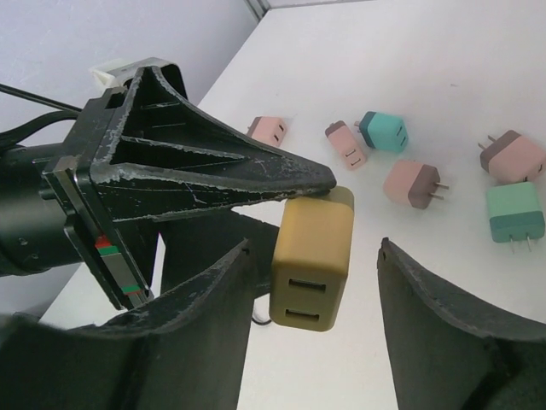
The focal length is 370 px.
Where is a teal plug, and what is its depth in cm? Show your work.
Pixel: (382, 127)
Edges: (358, 127), (407, 135)
Size in the image = √((407 − 358)² + (135 − 127)²) = 50 px
Physical size ≈ 5.6 cm
Depth = focal length × physical size / size in the image = 370 × 5.6 / 50 = 41.4 cm
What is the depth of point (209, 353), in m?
0.083
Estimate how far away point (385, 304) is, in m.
0.131
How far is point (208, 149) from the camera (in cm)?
15.0
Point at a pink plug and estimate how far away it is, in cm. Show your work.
Pixel: (339, 134)
Edges: (332, 124), (360, 166)
Size in the image = √((360 − 332)² + (166 − 124)²) = 50 px
Physical size ≈ 5.9 cm
Depth = focal length × physical size / size in the image = 370 × 5.9 / 50 = 43.7 cm
